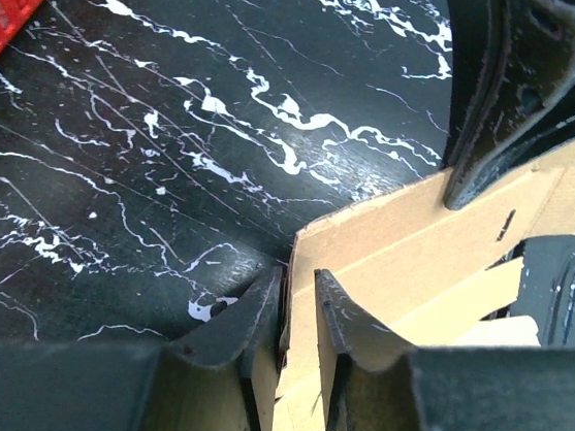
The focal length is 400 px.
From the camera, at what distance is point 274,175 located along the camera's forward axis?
1.045ft

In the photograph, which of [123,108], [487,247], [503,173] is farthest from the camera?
[123,108]

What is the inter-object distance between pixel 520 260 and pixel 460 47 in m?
0.28

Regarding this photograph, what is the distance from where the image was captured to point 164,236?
0.954 feet

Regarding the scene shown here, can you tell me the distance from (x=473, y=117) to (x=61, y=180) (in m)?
0.27

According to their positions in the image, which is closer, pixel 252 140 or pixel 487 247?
pixel 487 247

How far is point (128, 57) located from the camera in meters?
0.32

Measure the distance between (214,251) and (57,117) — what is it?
0.15 m

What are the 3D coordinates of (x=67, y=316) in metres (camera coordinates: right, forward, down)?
(-0.144, 0.267, 0.066)

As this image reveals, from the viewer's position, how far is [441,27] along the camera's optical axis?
389mm

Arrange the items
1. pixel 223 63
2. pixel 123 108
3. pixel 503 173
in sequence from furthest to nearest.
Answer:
1. pixel 223 63
2. pixel 123 108
3. pixel 503 173

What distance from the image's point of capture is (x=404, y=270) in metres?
0.22

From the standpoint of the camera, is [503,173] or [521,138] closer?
[521,138]

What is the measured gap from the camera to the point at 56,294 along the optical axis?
0.27 meters

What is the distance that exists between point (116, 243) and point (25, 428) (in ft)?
0.89

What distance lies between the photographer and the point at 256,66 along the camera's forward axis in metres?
0.34

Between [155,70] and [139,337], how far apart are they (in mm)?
200

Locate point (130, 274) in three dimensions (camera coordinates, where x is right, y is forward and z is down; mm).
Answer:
(-108, 280, 41)

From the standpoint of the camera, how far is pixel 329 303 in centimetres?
10.5

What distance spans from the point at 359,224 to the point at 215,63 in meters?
0.23

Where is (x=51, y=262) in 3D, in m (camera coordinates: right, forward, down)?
(-0.157, 0.272, 0.031)

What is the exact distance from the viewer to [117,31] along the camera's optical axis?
31.7cm

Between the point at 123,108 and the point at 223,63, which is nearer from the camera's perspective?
the point at 123,108
